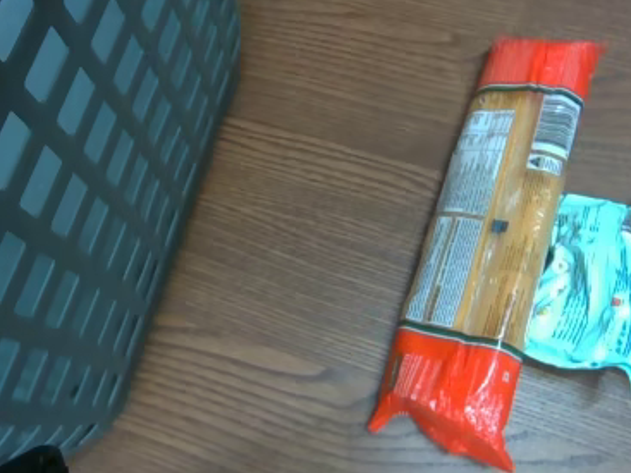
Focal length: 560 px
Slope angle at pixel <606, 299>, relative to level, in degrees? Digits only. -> 25
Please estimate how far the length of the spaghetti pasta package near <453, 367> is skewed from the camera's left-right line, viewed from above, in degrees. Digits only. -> 72
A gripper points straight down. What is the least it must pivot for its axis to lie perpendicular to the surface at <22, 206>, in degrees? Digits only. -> 85
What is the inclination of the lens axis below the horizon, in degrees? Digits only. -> 67
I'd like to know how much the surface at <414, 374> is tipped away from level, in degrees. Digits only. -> 20
